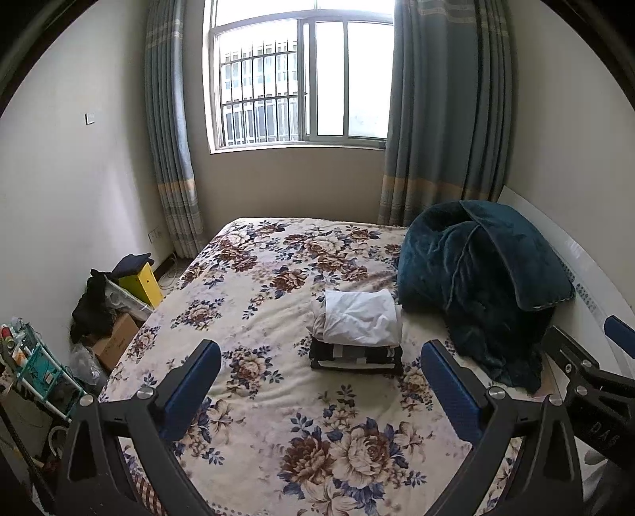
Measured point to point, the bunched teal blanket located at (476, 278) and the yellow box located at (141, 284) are one hundred ninety-two centimetres apart.
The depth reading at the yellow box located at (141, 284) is one hundred thirty-three centimetres.
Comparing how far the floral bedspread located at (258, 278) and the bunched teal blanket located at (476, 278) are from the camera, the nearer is the bunched teal blanket.
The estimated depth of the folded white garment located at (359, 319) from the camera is seventy-one centimetres.
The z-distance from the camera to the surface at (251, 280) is one hundred eight centimetres.
